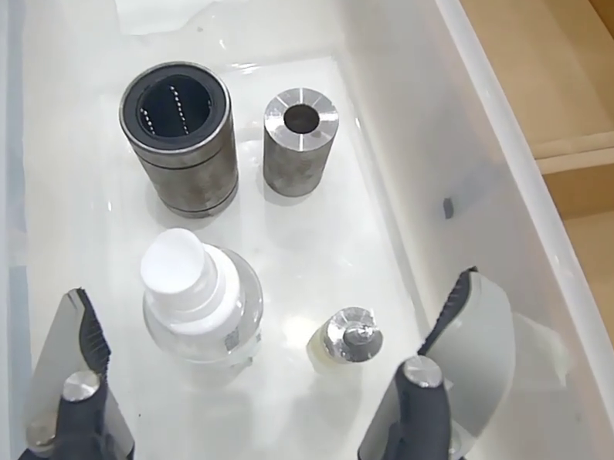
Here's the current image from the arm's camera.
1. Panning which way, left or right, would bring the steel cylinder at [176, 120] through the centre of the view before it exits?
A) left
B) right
A) left
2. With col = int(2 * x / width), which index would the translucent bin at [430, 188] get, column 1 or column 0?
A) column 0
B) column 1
B) column 1
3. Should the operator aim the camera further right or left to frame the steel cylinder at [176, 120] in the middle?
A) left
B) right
A) left
